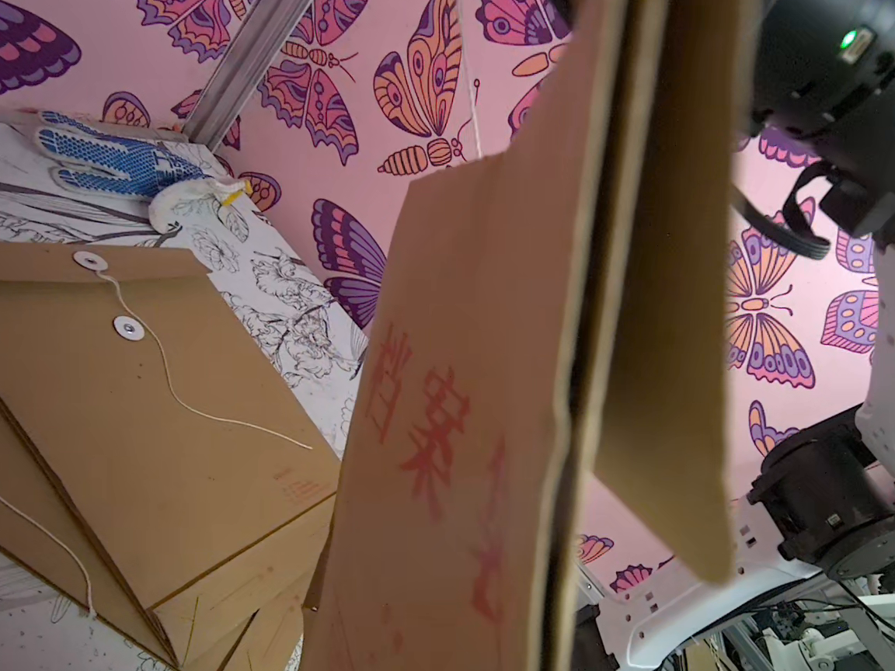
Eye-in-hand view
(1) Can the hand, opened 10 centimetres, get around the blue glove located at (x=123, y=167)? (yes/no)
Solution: Yes.
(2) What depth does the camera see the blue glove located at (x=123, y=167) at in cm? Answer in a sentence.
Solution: The camera is separated from the blue glove located at (x=123, y=167) by 55.9 centimetres.
